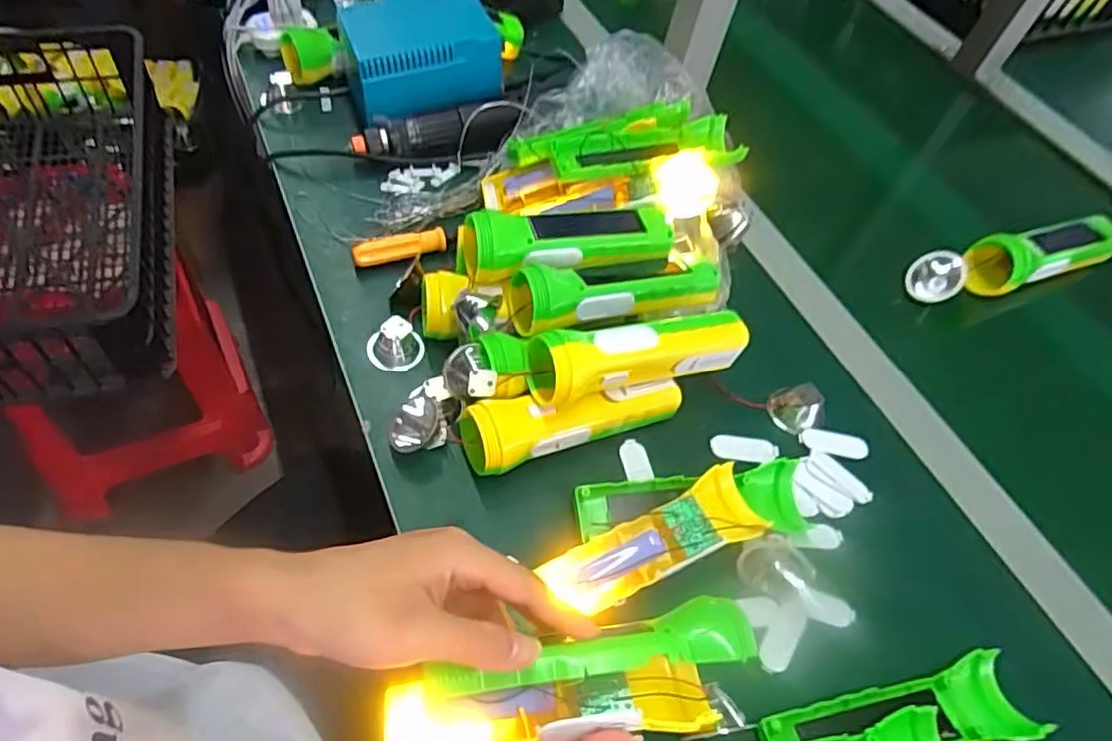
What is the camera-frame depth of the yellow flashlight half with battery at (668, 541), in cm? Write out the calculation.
Edges: (554, 598), (742, 493)
Real span across the view ~ 14.0 cm
Span in pixels = sqrt((742 - 554)**2 + (598 - 493)**2) = 215 px
Focal length ~ 650 px
Distance = focal length * real span / span in pixels = 650 * 14.0 / 215 = 42.3 cm
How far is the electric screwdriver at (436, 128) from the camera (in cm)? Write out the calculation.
Edges: (349, 149), (522, 112)
Real span across the view ~ 17.3 cm
Span in pixels = sqrt((522 - 349)**2 + (149 - 112)**2) = 177 px
Distance = focal length * real span / span in pixels = 650 * 17.3 / 177 = 63.5 cm
